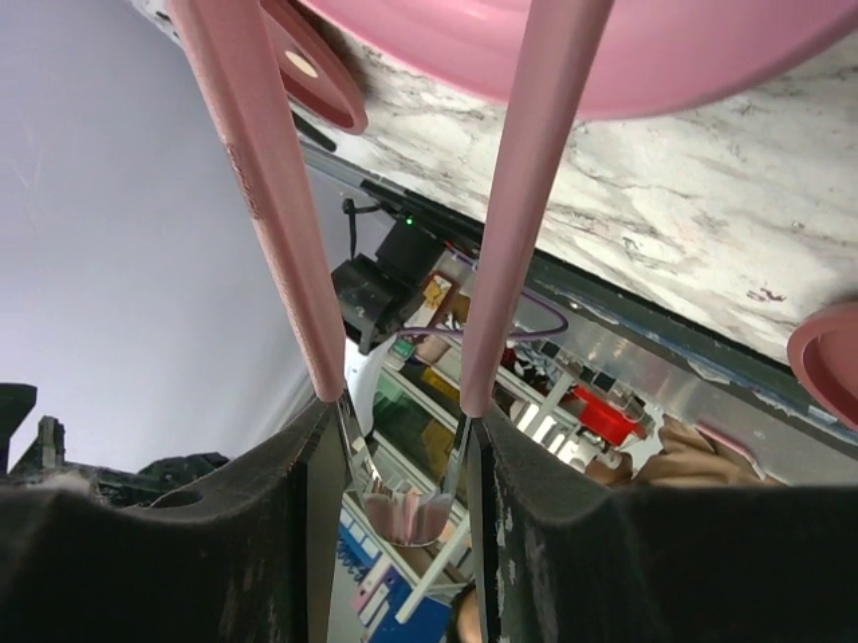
To reach the maroon disc lid at x=823, y=344, does the plate at x=672, y=54 need to go left or right, judging by the image?
a. right b. left
Answer: a. right
Would moving the gripper ahead by 1 inch carry its fingertips past the maroon disc lid at x=823, y=344?
a. Yes b. No
Answer: b. No
To get the plate at x=672, y=54 to the maroon disc lid at x=823, y=344, which way does it have to go in the frame: down or up?
a. up b. down
Answer: b. down
If the plate at x=672, y=54 were pushed to the maroon disc lid at x=823, y=344, would it move closer to the viewer or farther from the viewer?
a. farther b. closer
Answer: a. farther
